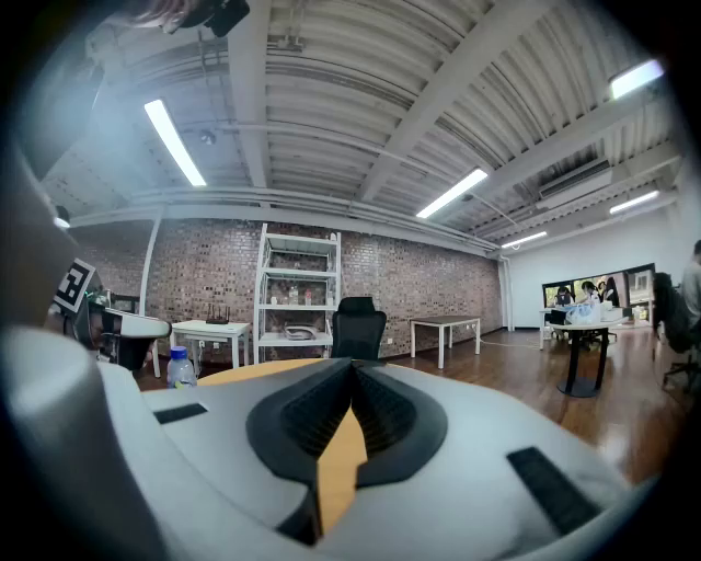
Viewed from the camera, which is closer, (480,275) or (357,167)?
(357,167)

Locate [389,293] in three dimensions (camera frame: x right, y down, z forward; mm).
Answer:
(716, 252, 2879)

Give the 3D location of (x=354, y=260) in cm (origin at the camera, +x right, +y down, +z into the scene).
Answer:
(9.5, -30.9, 276.4)

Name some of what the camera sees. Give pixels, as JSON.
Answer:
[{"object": "bottle", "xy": [181, 368]}]

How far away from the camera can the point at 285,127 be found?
1091 mm

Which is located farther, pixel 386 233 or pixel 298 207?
pixel 386 233

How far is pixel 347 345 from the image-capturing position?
1317 millimetres

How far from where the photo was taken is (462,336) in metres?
3.37

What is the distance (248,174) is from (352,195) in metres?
1.70

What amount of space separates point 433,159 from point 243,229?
2894 millimetres

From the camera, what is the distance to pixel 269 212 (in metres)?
2.45

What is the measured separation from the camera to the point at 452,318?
9.025 feet

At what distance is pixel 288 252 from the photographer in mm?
2368

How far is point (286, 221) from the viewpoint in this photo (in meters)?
2.50

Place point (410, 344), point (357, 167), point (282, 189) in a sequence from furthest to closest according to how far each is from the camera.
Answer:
point (410, 344) > point (282, 189) > point (357, 167)

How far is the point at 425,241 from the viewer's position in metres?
3.29

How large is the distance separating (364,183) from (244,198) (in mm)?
1757

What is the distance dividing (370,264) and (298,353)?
182.3 centimetres
